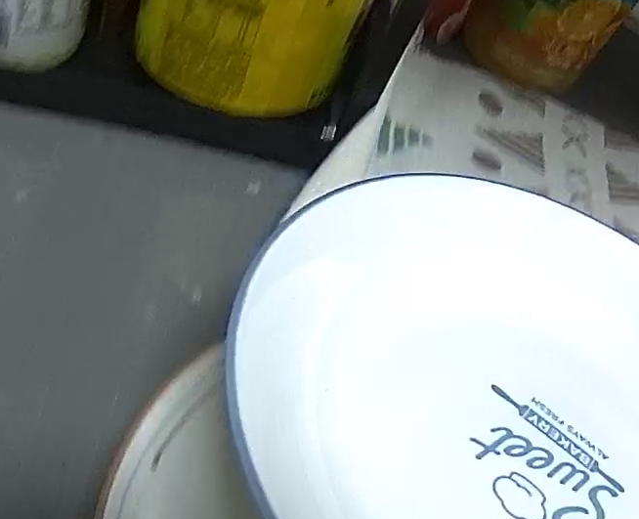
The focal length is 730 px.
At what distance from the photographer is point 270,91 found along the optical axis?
311mm

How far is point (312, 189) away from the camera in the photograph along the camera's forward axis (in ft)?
0.967

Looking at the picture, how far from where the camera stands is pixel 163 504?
0.688 feet

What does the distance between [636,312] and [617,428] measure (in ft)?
0.147

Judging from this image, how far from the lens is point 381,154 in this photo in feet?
1.196

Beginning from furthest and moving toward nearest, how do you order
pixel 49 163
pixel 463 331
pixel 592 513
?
pixel 49 163 > pixel 463 331 > pixel 592 513

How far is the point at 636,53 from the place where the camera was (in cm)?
49.3

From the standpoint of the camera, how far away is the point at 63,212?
29.5 cm

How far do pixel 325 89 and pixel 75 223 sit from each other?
0.410 feet

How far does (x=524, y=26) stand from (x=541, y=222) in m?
0.228

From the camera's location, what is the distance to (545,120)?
435 millimetres

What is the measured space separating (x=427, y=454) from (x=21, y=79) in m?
0.247

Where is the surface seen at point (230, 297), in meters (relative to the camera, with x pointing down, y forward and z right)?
(0.015, 0.295, -0.036)

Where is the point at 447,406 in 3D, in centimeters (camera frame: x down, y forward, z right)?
(4.2, 20.6, 3.7)

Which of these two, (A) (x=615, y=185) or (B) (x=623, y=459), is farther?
(A) (x=615, y=185)

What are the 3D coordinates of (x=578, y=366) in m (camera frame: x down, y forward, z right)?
(0.034, 0.231, 0.087)

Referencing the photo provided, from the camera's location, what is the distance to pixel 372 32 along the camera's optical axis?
30.6 cm

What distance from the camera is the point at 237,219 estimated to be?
32.0 centimetres

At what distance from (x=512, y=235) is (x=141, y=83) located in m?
0.187

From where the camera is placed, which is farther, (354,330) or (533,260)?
(533,260)

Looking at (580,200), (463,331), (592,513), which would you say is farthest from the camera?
(580,200)

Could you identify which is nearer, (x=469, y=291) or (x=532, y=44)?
(x=469, y=291)

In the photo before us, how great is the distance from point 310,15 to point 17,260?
0.493ft
